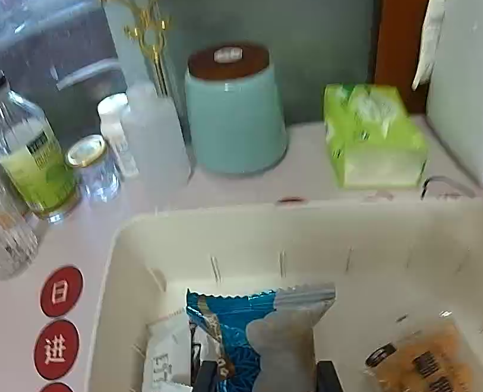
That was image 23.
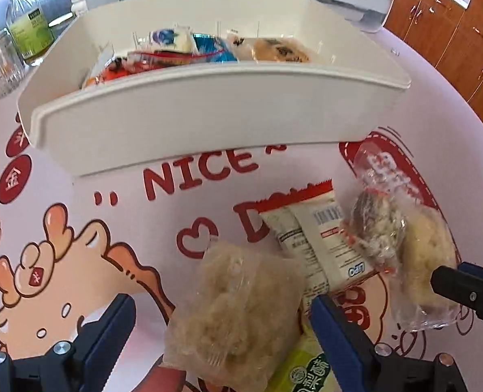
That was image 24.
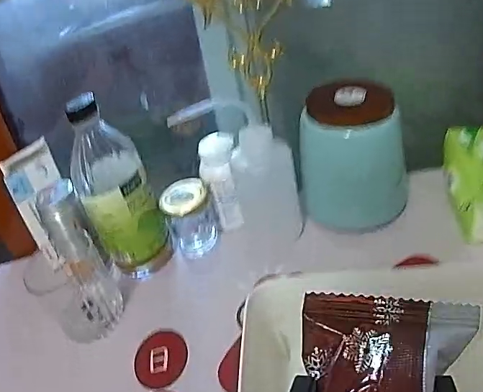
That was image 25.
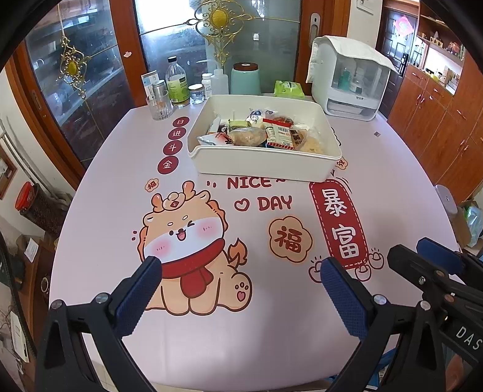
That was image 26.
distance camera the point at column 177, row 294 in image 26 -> 265 mm
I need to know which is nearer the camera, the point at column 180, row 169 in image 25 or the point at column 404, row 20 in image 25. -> the point at column 404, row 20 in image 25
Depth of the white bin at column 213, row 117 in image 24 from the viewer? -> 167 mm
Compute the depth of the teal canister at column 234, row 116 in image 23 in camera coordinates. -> 375 mm
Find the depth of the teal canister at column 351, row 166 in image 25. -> 405 mm
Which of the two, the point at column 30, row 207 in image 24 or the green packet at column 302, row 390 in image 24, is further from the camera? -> the point at column 30, row 207 in image 24
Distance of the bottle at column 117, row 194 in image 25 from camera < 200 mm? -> no
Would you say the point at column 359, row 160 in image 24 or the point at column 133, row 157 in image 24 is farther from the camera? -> the point at column 359, row 160 in image 24
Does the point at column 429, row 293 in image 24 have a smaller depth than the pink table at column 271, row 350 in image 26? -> yes
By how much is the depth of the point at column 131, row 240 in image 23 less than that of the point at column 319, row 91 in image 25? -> 151 mm
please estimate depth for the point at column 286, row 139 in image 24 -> 209 mm
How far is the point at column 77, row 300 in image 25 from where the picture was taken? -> 451 mm
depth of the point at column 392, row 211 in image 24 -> 146 mm
